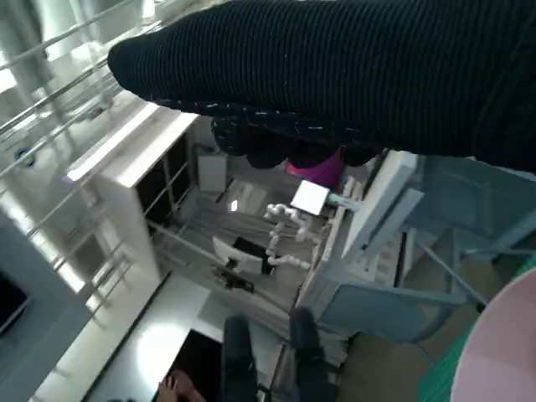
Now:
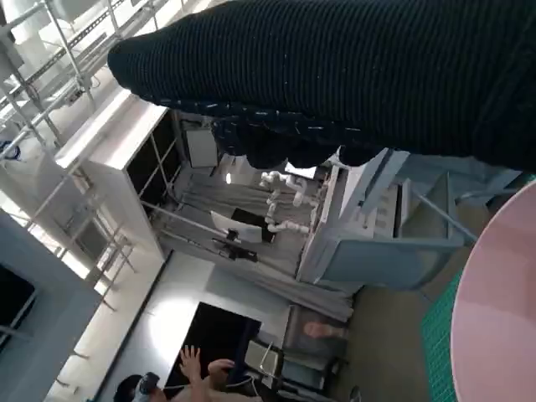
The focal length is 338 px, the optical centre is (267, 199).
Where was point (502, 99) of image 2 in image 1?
on the gripper
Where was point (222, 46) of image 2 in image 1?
moved
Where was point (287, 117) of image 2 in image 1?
on the gripper
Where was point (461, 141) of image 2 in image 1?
on the gripper
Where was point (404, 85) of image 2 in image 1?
on the gripper
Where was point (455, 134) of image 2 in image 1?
on the gripper
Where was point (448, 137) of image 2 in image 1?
on the gripper
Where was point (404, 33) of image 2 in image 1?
on the gripper
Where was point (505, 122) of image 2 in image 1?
on the gripper
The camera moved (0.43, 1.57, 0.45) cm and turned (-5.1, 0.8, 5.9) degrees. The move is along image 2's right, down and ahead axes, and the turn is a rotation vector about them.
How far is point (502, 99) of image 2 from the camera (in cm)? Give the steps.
In image 1: it moves with the camera, so can't triangulate
Estimated depth: about 6.1 cm
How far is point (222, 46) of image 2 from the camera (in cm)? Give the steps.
In image 1: it moved, so can't triangulate
Estimated depth: about 8.1 cm
